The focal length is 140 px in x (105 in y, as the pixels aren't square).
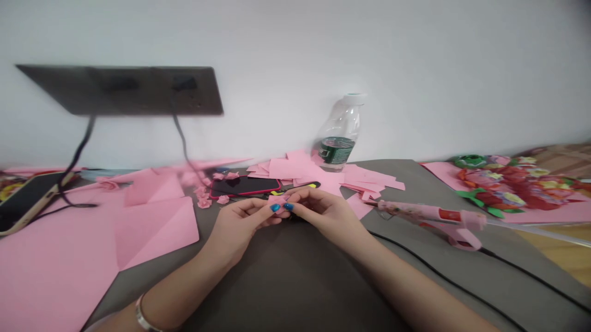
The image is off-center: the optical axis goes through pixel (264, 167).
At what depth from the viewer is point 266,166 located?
361mm

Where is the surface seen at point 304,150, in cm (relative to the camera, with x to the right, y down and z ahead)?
(9.6, -5.3, 34.8)

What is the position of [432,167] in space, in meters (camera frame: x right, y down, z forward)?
(0.446, 0.002, 0.383)

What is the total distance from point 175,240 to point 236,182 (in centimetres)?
17.6

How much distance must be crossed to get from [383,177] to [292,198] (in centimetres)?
26.8

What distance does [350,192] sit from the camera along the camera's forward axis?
304 millimetres

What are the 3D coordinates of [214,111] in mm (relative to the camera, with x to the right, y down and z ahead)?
(-88, -127, 252)

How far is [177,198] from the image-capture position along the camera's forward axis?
0.285 m

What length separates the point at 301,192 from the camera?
21.3 centimetres

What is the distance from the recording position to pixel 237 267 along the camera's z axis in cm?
20.3

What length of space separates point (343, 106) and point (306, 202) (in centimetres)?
22.4

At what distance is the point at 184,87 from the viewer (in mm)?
213

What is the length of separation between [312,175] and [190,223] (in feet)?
0.883

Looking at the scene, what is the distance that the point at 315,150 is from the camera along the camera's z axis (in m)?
0.337

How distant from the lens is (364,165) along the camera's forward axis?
37.7 centimetres

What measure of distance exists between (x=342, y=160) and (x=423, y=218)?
0.161 m

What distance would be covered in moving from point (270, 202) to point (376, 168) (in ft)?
1.057

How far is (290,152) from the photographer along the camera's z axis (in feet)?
1.156
